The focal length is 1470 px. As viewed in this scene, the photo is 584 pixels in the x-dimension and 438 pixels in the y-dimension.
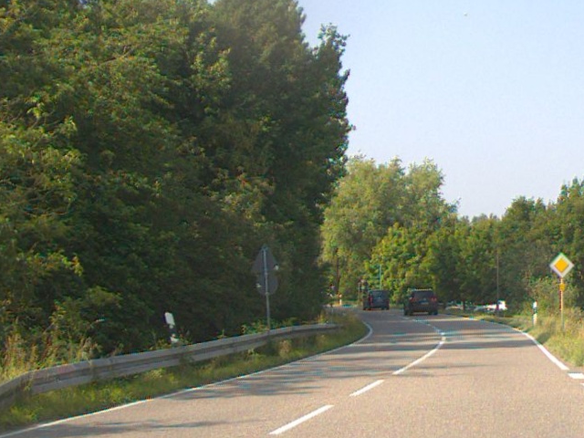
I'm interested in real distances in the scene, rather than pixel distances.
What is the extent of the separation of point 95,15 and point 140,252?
11.7 meters

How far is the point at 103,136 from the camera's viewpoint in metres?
48.3

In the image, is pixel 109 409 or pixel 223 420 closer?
pixel 223 420

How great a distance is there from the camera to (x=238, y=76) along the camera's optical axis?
7141 centimetres

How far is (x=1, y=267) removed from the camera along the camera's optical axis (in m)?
25.1

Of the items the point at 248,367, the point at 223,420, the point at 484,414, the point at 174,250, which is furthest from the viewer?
the point at 174,250

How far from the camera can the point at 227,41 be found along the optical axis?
235 ft

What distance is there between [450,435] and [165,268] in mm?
31756

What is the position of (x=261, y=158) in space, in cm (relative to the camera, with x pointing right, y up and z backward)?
(-129, 252, -6546)

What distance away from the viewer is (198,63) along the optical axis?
6560cm

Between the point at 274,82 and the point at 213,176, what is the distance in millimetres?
8773

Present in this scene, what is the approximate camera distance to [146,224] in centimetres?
4797

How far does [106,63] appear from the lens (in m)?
54.8

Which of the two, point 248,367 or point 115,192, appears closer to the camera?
point 248,367

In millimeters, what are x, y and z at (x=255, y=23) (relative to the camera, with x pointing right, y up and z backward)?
(-1595, 8673, -69933)

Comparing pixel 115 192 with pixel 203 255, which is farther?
pixel 203 255

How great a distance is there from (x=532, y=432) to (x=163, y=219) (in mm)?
38576

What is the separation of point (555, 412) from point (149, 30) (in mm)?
41983

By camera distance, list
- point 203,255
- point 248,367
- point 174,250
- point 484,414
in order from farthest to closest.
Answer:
1. point 203,255
2. point 174,250
3. point 248,367
4. point 484,414

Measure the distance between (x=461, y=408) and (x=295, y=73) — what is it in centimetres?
5347

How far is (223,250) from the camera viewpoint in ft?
173

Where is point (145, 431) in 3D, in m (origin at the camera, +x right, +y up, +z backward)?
(-1.61, -2.26, -16.81)

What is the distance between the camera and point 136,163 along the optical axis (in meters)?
50.7
